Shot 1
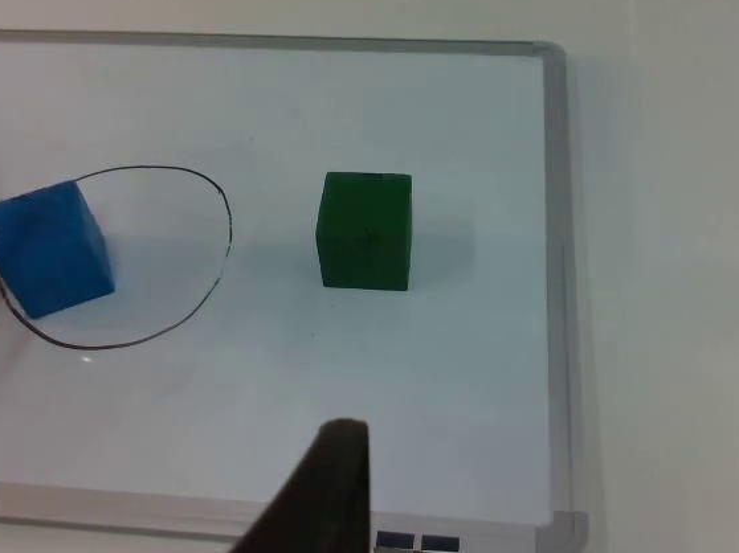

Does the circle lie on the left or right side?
left

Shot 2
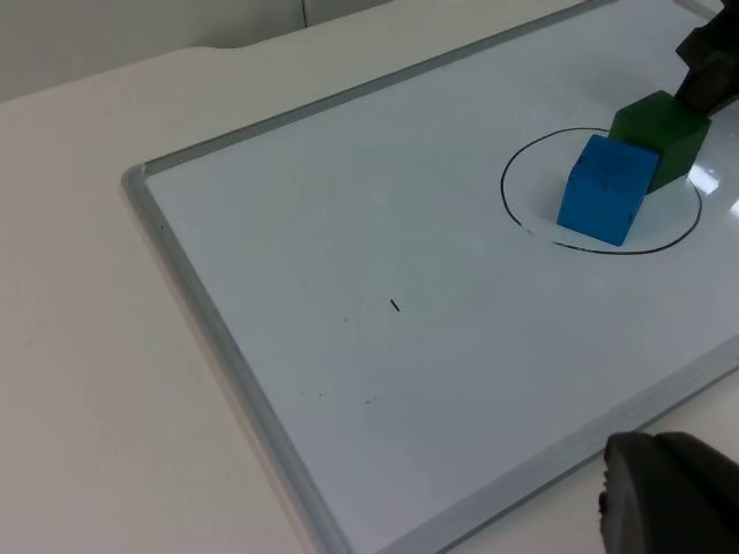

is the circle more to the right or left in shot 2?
right

